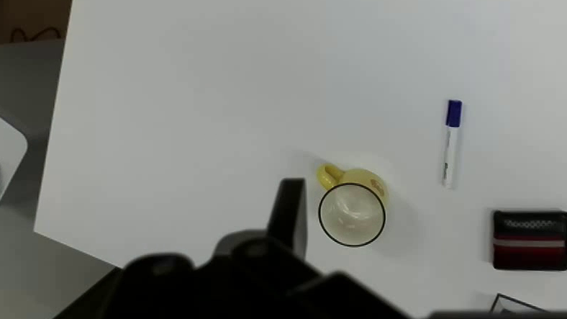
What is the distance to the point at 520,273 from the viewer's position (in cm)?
77.7

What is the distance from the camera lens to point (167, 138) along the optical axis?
2.918ft

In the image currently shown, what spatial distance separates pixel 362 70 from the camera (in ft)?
2.498

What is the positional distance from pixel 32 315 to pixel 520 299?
3.209 feet

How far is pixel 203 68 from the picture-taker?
83.5 centimetres

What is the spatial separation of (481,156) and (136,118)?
550 millimetres

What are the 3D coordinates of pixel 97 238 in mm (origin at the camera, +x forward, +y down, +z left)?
(988, 138, 323)

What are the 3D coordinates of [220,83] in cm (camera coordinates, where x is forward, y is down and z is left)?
(83.4, -11.9, 9.6)

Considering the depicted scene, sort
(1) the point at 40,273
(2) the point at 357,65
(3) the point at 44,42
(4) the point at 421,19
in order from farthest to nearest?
1. (3) the point at 44,42
2. (1) the point at 40,273
3. (2) the point at 357,65
4. (4) the point at 421,19

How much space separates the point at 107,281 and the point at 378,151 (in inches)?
33.38

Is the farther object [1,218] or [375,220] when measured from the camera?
[1,218]

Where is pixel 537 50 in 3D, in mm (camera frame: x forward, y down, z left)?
(681, -150, -348)

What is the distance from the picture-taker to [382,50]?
2.442ft

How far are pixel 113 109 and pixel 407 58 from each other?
486 mm

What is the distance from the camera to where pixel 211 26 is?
2.659 feet

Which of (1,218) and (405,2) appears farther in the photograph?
(1,218)

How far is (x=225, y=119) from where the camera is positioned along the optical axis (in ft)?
2.787

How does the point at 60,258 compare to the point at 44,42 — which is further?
the point at 44,42

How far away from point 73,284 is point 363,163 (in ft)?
2.731

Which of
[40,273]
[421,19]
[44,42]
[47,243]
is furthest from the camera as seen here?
[44,42]

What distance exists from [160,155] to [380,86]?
15.11 inches

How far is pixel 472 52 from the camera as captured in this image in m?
0.707

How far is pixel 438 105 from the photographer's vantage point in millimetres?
743
